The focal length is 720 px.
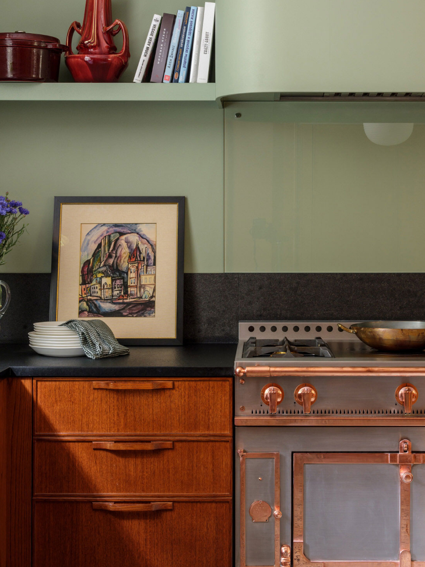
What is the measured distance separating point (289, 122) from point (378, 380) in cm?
101

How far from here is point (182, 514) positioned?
2.23m

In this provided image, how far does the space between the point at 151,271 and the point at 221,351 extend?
17.1 inches

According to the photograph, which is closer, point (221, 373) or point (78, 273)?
point (221, 373)

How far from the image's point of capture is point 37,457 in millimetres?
2255

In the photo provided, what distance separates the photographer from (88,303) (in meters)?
2.72

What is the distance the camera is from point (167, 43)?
251cm

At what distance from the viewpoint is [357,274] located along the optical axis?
2671 millimetres

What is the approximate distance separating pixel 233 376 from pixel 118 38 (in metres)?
1.37

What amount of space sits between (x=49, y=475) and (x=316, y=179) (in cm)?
135

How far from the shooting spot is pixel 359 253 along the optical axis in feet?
8.76

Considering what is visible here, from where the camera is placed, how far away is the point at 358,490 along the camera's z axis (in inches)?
85.5

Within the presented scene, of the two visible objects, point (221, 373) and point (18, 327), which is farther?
point (18, 327)

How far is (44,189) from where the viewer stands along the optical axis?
2.75 metres

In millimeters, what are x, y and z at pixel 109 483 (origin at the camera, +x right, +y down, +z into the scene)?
(-305, 593, 2244)

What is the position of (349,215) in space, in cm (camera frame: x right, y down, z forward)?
(51, -25, 266)

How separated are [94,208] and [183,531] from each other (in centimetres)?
118

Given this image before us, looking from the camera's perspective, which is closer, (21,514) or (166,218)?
(21,514)

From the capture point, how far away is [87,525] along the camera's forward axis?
2252 millimetres

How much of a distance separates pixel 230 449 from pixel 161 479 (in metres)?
0.22

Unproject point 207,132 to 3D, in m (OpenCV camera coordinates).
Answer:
(-0.02, -0.57, 2.68)
